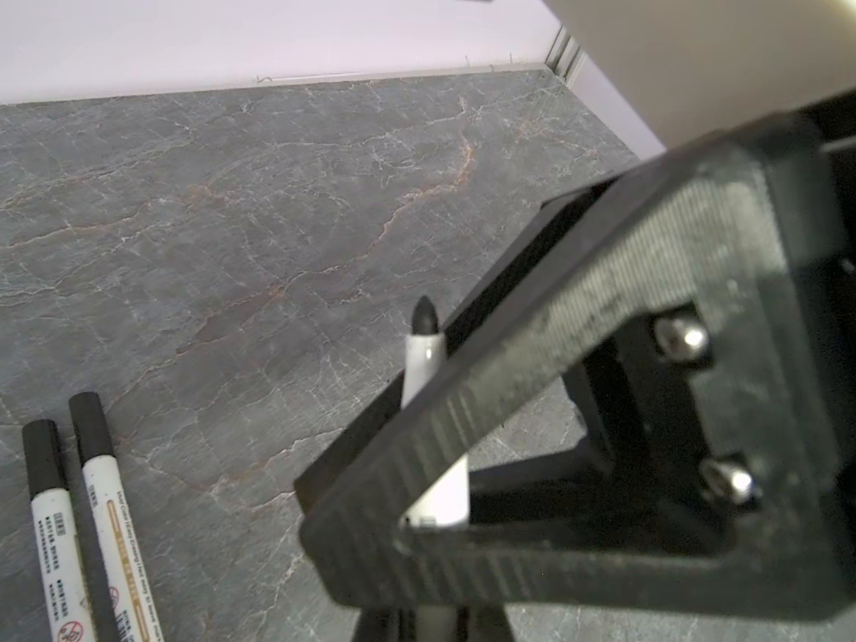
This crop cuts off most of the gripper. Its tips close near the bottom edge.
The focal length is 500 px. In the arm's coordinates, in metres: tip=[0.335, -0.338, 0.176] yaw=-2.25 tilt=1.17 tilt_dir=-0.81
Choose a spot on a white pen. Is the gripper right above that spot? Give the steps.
White pen: pixel (428, 634)
Going straight down, the gripper lands at: (416, 618)
Error right in the picture: about -0.001 m
Error up in the picture: about -0.005 m
Picture right, in the arm's axes = (cos(yaw), sin(yaw)) = (cos(-2.25), sin(-2.25)) = (-0.628, -0.778)
Picture up, in the arm's axes = (-sin(yaw), cos(yaw)) = (0.778, -0.628)
Move = error right * picture right + error up * picture up = -0.001 * (-0.628, -0.778) + (-0.005) * (0.778, -0.628) = (-0.003, 0.004) m
Target = tip + move = (0.335, -0.338) + (-0.003, 0.004) = (0.332, -0.334) m
Distance to move = sqrt((-0.003)^2 + 0.004^2) = 0.005 m
Lined up (within 0.02 m)? 0.005 < 0.02, so yes
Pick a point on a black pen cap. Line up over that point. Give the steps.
Black pen cap: pixel (87, 411)
Going straight down, the gripper lands at: (416, 618)
Error right in the picture: about -0.123 m
Error up in the picture: about 0.105 m
Picture right, in the arm's axes = (cos(yaw), sin(yaw)) = (cos(-2.25), sin(-2.25)) = (-0.628, -0.778)
Picture up, in the arm's axes = (-sin(yaw), cos(yaw)) = (0.778, -0.628)
Move = error right * picture right + error up * picture up = -0.123 * (-0.628, -0.778) + 0.105 * (0.778, -0.628) = (0.159, 0.030) m
Target = tip + move = (0.335, -0.338) + (0.159, 0.030) = (0.494, -0.308) m
Distance to move = sqrt(0.159^2 + 0.030^2) = 0.162 m
Lined up to begin with (within 0.02 m)? 0.162 >= 0.02, so no
